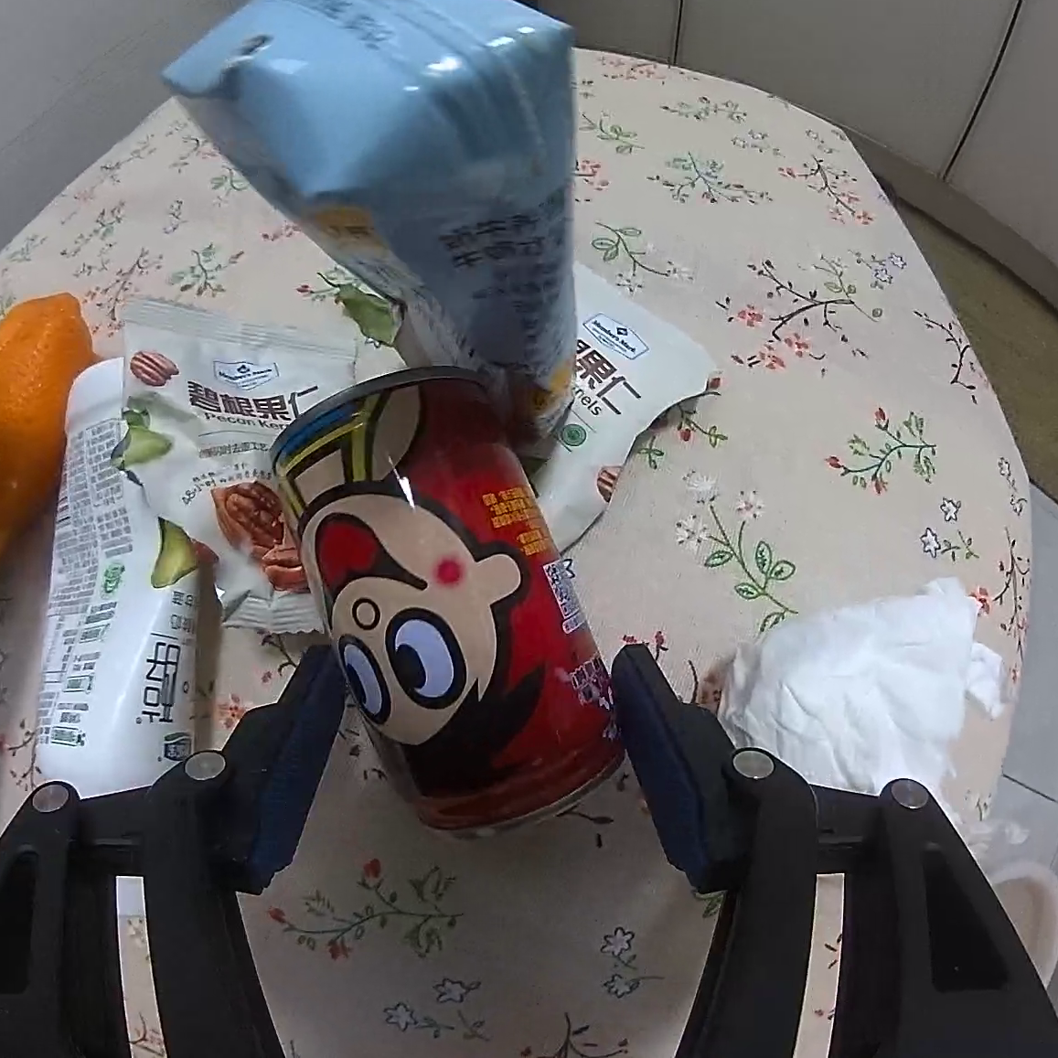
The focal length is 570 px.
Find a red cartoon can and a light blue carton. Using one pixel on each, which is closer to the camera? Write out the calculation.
Red cartoon can: pixel (468, 611), depth ≈ 9.3 cm
Light blue carton: pixel (404, 172), depth ≈ 4.7 cm
Comparison: 4.7 < 9.3
Answer: light blue carton
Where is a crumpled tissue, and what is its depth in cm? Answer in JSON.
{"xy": [861, 693], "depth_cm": 8.9}
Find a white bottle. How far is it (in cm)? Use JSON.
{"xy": [121, 583], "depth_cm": 13.0}
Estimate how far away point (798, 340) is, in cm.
17.2
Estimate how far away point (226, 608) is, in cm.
12.1
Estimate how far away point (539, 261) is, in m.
0.071
